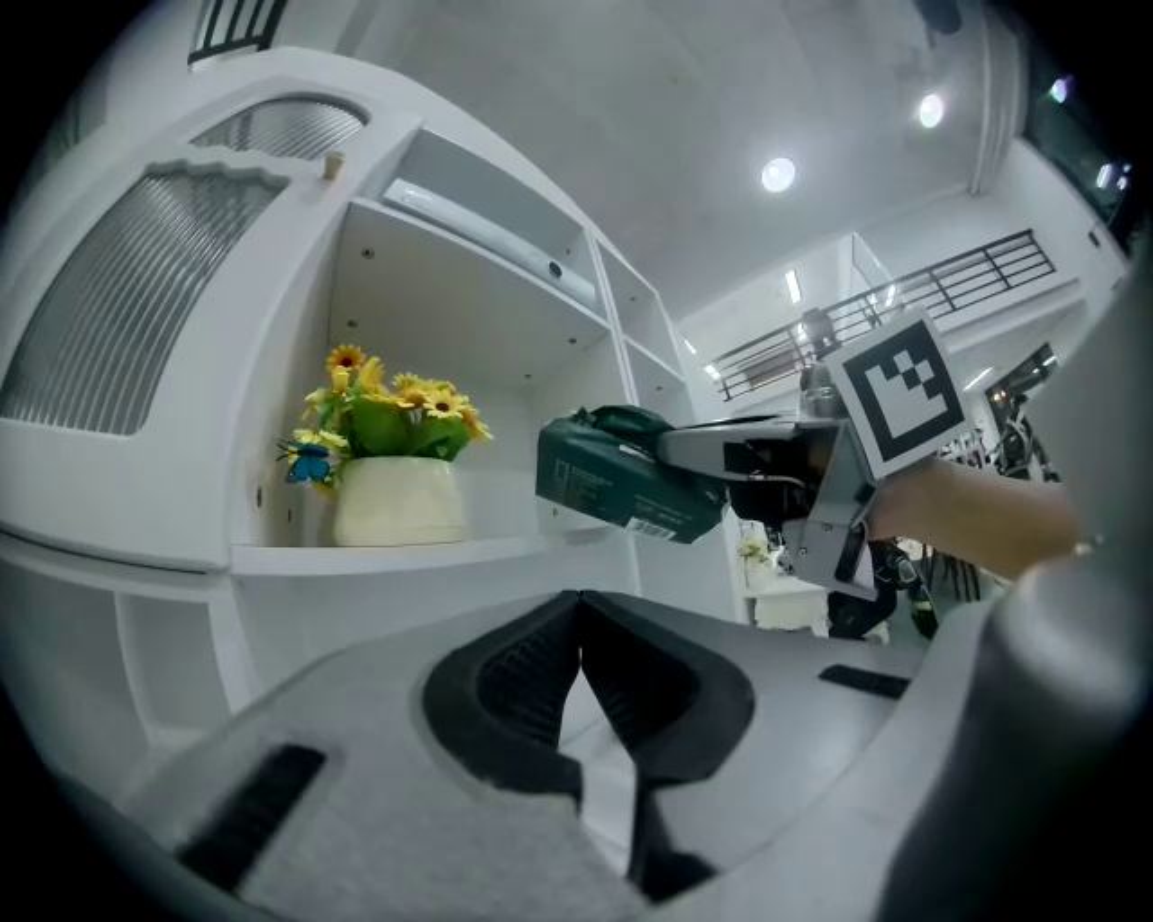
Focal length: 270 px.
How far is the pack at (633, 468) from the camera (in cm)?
20.9
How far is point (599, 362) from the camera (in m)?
0.434
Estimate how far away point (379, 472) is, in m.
0.200
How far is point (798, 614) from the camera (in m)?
1.118
